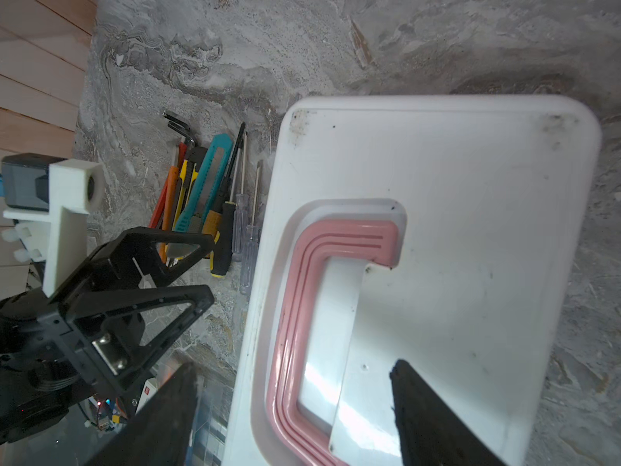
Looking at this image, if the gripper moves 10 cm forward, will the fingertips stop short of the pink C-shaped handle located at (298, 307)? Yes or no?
no
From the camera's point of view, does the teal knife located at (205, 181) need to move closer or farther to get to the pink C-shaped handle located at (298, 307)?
closer
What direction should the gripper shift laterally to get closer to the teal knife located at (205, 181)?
left
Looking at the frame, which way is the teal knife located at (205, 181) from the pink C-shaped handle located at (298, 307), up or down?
up
